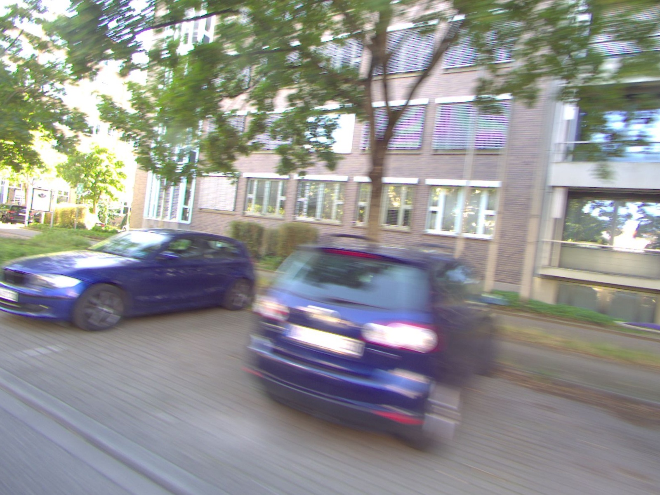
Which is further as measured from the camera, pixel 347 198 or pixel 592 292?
pixel 347 198

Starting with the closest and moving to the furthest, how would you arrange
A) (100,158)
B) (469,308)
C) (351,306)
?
(351,306) < (469,308) < (100,158)

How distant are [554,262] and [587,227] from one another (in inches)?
69.0

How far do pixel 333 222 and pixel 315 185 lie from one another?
226cm

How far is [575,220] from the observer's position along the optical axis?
1530 cm

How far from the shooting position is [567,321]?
10177 mm

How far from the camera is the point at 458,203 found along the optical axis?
17.7 meters

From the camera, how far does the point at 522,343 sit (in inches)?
278

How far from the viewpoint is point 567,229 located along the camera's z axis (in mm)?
15470

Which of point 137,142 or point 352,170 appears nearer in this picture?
point 137,142

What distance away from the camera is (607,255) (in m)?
14.7

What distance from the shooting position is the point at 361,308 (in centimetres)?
302

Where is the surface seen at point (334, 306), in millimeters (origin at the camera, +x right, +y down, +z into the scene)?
(37, 434, 3102)

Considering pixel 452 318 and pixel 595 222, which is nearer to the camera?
pixel 452 318

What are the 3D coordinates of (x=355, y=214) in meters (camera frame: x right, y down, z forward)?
(1.28, -1.60, 20.34)

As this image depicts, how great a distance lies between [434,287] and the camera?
314 centimetres

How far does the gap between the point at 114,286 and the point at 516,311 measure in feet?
31.9

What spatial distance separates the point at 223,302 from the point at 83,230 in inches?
949

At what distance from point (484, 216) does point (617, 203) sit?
15.9 ft

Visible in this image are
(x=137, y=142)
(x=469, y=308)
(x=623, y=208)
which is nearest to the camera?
(x=469, y=308)

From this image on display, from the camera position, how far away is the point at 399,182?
19.0 metres

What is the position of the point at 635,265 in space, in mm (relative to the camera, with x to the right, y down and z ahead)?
(11147, 603, 14185)

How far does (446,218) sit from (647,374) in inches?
498
